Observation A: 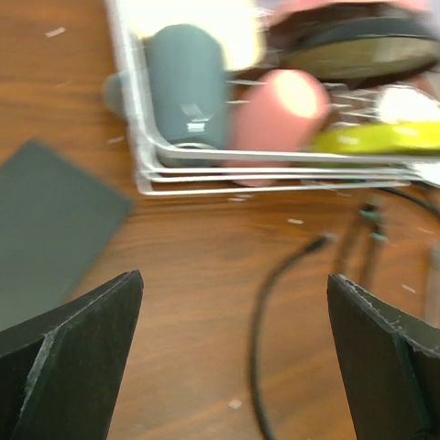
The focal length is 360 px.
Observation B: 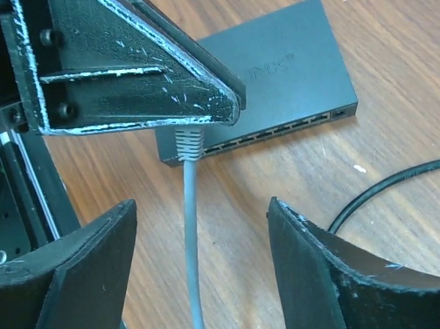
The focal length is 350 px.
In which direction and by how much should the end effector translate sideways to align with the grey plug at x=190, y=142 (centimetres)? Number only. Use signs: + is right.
-0.5
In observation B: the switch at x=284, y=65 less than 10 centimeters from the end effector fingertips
Nope.
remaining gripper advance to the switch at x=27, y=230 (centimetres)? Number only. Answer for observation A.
9.4
